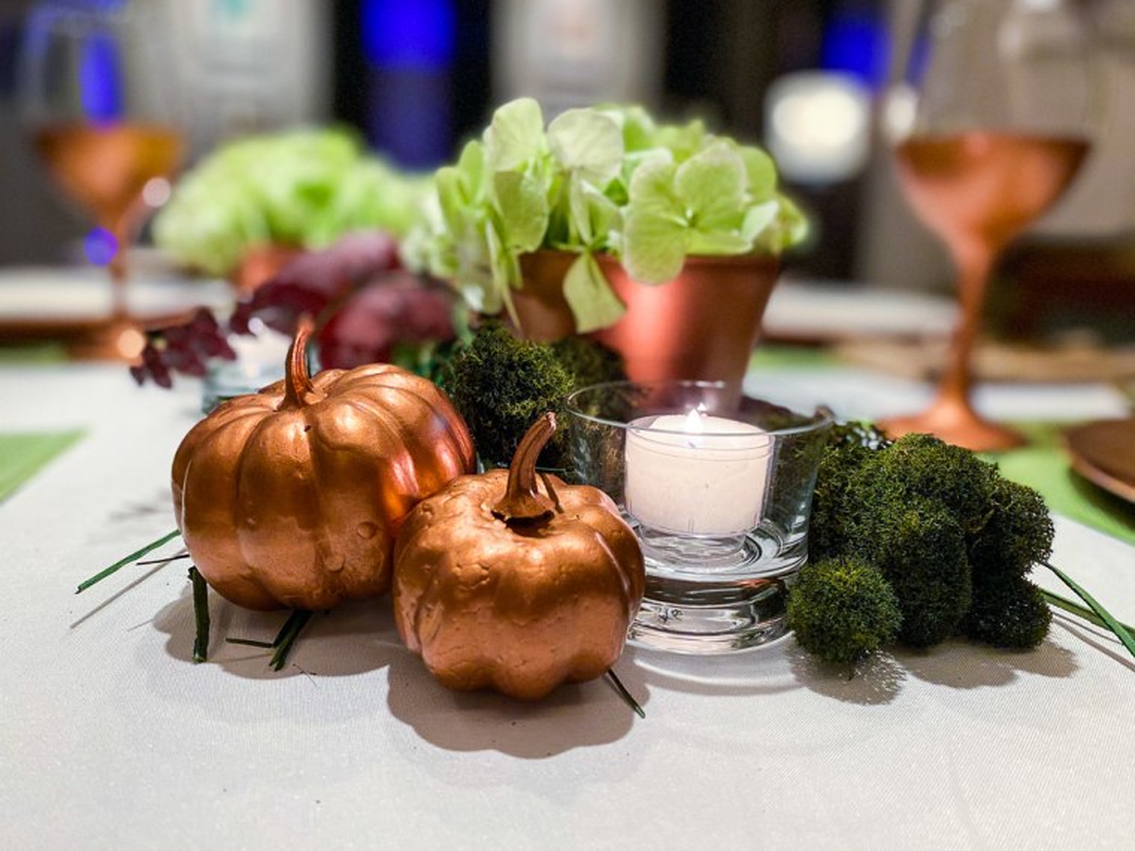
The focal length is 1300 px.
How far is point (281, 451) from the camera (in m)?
0.351
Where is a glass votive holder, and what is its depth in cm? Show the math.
Pixel: (702, 503)
Edge pixels: (654, 384), (759, 644)
Size in the image = √((759 - 654)² + (644 - 384)²) = 280 px
True size ≈ 7.9 cm
Distance = focal length × true size / size in the image = 1300 × 7.9 / 280 = 36.7 cm
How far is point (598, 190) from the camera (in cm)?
44.5
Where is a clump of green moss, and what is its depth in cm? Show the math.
Pixel: (934, 535)
Edge pixels: (826, 454), (1047, 621)
Size in the image = √((1047 - 826)² + (621 - 454)²) = 277 px
True size ≈ 7.6 cm
Distance = focal length × true size / size in the image = 1300 × 7.6 / 277 = 35.7 cm
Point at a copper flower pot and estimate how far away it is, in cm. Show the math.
Pixel: (662, 314)
Edge pixels: (515, 302), (757, 320)
Size in the image = √((757 - 515)² + (320 - 302)²) = 243 px
True size ≈ 8.8 cm
Distance = focal length × true size / size in the image = 1300 × 8.8 / 243 = 47.1 cm
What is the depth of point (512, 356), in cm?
39.2
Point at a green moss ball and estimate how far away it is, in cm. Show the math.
Pixel: (920, 565)
Edge pixels: (895, 496), (946, 638)
Size in the image = √((946 - 895)² + (638 - 496)²) = 151 px
True size ≈ 4.1 cm
Distance = focal length × true size / size in the image = 1300 × 4.1 / 151 = 35.3 cm
